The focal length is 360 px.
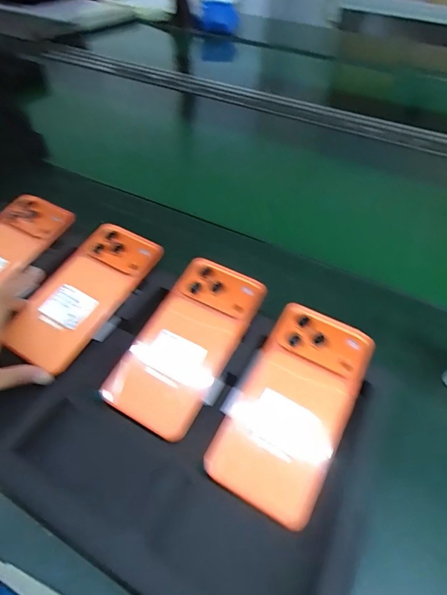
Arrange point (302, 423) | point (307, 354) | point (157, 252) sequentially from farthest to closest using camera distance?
1. point (157, 252)
2. point (307, 354)
3. point (302, 423)

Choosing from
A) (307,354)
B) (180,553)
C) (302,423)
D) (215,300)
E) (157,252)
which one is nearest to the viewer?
(180,553)

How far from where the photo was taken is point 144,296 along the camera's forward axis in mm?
351

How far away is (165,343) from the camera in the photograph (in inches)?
12.49

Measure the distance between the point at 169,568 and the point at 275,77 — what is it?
1343 mm

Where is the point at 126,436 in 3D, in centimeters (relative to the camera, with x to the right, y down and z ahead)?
(-7.5, 10.8, 27.6)

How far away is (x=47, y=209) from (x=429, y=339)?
439 millimetres

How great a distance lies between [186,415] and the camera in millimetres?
289

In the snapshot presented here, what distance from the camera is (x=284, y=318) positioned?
0.32m

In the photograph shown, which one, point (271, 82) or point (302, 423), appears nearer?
point (302, 423)

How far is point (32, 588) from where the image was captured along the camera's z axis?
0.758 ft

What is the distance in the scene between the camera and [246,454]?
268mm

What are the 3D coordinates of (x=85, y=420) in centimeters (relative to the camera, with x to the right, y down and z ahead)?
(-10.9, 9.8, 28.2)

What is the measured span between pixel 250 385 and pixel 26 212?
1.077ft

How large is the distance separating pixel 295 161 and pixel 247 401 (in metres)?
0.65

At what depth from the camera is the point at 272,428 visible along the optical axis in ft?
0.91

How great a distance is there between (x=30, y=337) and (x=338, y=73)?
1.23 metres

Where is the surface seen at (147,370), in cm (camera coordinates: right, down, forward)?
(-6.6, 6.3, 30.7)

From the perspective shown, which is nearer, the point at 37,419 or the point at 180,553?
the point at 180,553

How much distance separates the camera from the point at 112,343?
1.114 ft

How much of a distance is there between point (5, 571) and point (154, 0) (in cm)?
233.4

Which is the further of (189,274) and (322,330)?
(189,274)

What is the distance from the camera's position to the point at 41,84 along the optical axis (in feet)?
2.83
